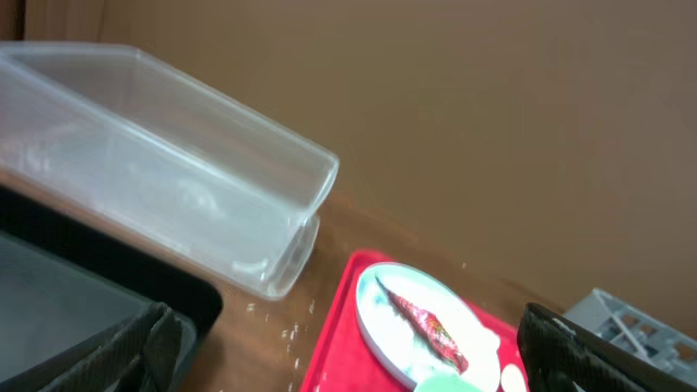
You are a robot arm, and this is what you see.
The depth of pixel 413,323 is 377 millimetres.
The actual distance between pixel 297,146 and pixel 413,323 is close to 256 millimetres.
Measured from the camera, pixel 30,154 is 336 millimetres away.
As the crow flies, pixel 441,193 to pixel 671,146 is 348 millimetres.
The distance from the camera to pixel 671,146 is 535 millimetres.
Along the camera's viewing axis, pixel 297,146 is 462 millimetres out.
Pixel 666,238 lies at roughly 588 millimetres from the camera.
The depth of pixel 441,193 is 618 millimetres.
